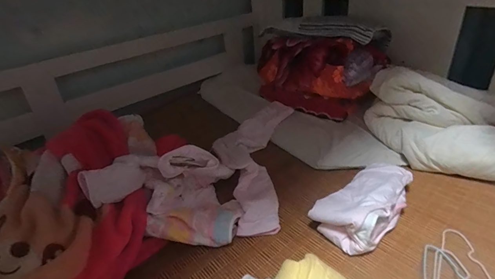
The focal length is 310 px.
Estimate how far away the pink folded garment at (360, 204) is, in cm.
71.7
